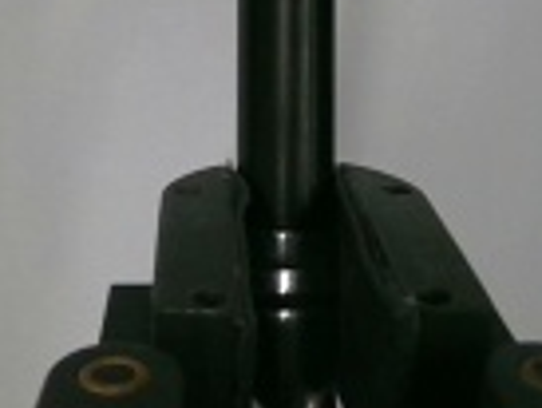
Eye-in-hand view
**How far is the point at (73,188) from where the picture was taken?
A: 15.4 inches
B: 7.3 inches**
B

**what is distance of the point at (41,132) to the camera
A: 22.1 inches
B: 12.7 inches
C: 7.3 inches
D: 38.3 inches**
C

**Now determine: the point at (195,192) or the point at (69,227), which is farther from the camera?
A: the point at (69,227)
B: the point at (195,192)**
A

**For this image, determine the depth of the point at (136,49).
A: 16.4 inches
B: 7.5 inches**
B

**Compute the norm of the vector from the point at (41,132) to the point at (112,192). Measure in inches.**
0.8 inches.

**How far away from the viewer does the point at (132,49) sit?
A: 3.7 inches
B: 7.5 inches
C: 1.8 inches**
B

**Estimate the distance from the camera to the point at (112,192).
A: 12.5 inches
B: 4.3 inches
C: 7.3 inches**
C

